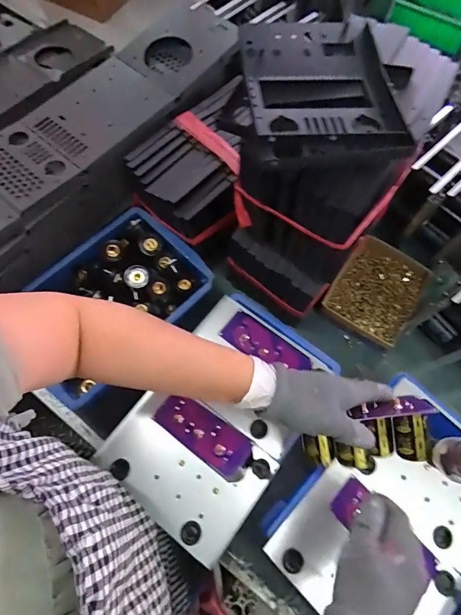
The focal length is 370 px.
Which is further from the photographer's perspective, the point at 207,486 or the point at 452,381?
the point at 452,381

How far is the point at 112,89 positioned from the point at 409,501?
2.508 feet

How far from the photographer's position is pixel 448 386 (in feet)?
2.118

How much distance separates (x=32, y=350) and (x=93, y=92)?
49.2cm

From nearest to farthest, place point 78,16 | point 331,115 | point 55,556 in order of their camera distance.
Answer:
point 55,556 → point 331,115 → point 78,16

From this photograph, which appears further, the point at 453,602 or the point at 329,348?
the point at 329,348

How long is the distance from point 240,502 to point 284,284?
29.8 cm

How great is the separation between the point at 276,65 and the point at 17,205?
393 millimetres

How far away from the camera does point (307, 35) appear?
40.8 cm

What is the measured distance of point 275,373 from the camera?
35.2 centimetres

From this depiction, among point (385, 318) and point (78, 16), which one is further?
point (78, 16)

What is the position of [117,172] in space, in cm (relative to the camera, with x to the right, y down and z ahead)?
(-18.3, -21.8, 59.4)

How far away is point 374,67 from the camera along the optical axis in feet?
1.321

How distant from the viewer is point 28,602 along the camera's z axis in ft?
0.646

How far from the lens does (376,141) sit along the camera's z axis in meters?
0.356

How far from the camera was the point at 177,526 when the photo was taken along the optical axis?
1.502ft

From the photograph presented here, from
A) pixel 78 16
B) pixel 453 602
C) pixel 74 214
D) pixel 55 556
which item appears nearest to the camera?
pixel 55 556

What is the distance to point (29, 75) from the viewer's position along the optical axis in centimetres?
77.8

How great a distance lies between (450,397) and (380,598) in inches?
17.26

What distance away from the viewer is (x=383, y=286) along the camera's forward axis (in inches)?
25.75

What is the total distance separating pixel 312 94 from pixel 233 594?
665mm

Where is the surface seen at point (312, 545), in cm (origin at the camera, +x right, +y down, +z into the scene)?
(10.1, 29.5, 45.5)

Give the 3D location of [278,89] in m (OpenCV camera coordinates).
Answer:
(0.053, -0.239, 0.403)
